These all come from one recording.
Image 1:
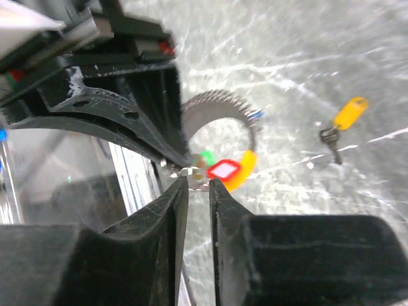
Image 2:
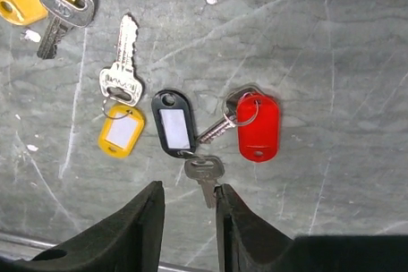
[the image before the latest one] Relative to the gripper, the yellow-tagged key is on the right.
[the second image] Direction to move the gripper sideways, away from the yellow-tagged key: right.
